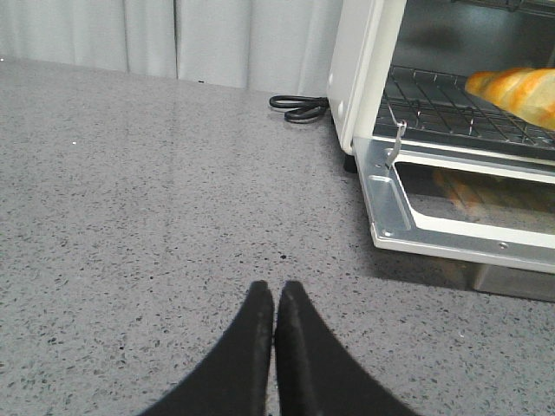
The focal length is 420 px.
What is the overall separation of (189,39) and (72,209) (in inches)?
15.11

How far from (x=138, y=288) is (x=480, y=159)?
31.2 cm

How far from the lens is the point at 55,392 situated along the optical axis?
0.612ft

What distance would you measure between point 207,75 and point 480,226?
0.472 meters

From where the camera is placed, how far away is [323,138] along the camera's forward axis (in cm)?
50.4

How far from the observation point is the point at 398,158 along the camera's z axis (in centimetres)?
37.2

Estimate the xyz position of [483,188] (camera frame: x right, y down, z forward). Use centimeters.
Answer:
(20.4, 0.0, 42.5)

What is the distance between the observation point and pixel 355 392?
0.063 meters

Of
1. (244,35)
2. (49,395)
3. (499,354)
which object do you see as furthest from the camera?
(244,35)

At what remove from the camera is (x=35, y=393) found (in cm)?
18.5

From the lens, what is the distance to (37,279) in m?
0.245

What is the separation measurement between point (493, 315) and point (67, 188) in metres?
0.316

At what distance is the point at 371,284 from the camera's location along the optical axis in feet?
0.903

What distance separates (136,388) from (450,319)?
179mm

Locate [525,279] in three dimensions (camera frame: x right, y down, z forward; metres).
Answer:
(0.156, 0.058, 0.272)

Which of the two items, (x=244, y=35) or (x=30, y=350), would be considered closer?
(x=30, y=350)

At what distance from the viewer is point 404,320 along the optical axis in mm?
251

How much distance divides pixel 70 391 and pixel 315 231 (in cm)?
18.9

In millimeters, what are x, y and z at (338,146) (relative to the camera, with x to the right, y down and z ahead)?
(69, -49, 487)

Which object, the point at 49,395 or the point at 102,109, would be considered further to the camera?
the point at 102,109

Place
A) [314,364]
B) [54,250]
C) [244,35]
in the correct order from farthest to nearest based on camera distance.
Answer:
[244,35] → [54,250] → [314,364]

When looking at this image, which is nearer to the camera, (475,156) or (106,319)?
(106,319)

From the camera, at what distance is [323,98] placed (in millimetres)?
587
